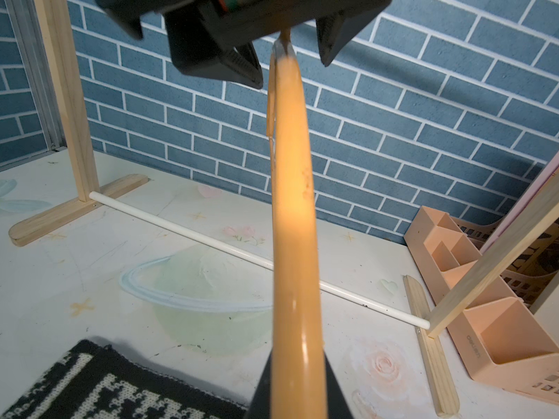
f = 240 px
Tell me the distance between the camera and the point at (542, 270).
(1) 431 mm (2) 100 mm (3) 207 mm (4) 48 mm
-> 1
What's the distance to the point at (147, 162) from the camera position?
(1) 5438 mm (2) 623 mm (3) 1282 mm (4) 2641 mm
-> 2
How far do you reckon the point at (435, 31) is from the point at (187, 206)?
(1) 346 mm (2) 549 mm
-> 2
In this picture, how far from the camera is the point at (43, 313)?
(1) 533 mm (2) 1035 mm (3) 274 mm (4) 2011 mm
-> 3
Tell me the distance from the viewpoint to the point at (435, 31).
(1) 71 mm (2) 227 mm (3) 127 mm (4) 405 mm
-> 4
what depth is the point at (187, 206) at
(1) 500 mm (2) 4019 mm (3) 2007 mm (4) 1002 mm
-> 1
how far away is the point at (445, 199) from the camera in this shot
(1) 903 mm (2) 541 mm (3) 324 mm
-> 2
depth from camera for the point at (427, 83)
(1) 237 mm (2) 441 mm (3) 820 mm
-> 2
